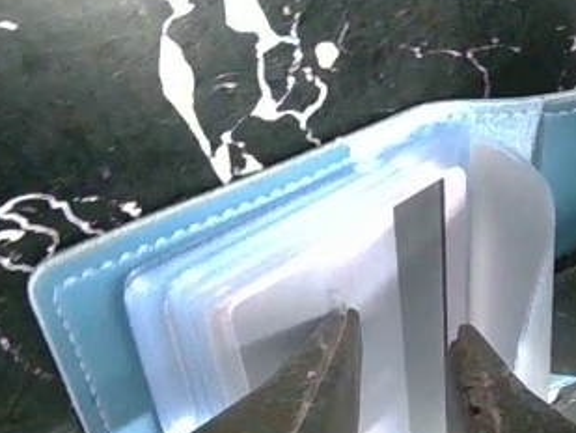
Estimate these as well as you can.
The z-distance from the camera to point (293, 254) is 140 millimetres.
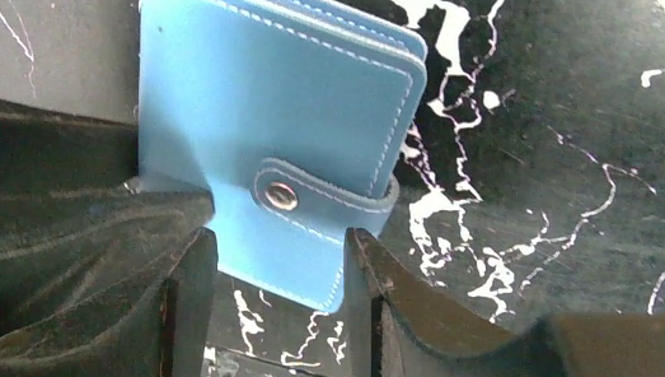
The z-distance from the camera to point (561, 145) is 145 millimetres.
